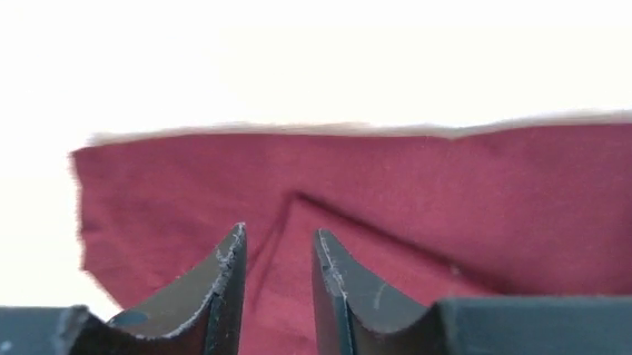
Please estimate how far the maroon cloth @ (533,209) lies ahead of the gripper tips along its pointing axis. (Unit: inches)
1.6
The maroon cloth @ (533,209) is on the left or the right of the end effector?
right
